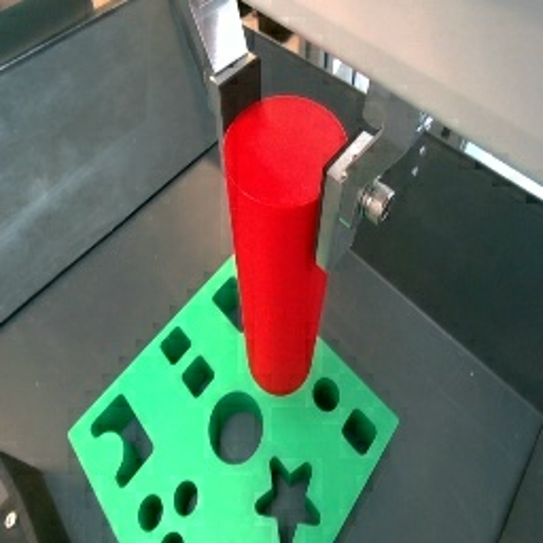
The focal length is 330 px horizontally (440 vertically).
### closest to cam between point (278, 217) and point (533, 249)? Tell me briefly.
point (278, 217)

### Which is more close to camera, point (406, 51) or point (251, 491)? Tell me briefly.
Pretty sure it's point (406, 51).

### Quick one: depth of point (541, 247)? Round it. Tell me briefly.
Approximately 29 cm.

### Let me check the distance from point (278, 217) to point (533, 249). Round it. Tell me briefly.
My estimate is 30 cm.

### Length of the straight line joining point (187, 348) and point (251, 491)? Round it. Tell me briefly.
I'd say 14 cm.

### What distance is there between point (541, 247) and point (365, 378)? Round it. Tell me briefly.
That's roughly 19 cm.

